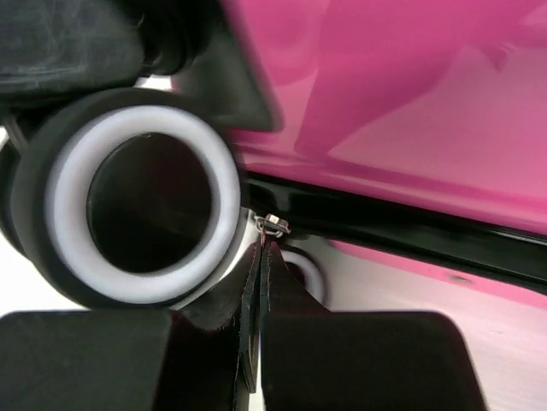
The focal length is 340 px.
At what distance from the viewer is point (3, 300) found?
33.9 centimetres

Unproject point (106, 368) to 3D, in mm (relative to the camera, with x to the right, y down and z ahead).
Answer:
(-15, 15, 31)

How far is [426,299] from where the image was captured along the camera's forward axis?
8.48 inches

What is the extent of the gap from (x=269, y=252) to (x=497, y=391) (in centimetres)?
15.9

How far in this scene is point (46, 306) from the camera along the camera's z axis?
1.044ft

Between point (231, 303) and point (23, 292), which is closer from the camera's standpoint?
point (231, 303)

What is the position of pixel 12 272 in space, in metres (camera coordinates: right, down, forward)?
(-0.278, 0.068, 0.353)

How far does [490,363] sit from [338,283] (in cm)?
9.7

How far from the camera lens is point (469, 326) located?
201 mm

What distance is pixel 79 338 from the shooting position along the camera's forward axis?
0.106ft

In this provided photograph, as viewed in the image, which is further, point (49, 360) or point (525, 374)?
point (525, 374)

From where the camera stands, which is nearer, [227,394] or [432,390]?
[432,390]

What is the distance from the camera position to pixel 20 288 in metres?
0.339

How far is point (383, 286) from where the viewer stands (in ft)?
0.742

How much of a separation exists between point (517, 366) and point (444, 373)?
20.7cm

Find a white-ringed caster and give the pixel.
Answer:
(141, 205)

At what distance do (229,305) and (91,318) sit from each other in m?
0.051

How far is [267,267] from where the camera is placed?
0.372 feet
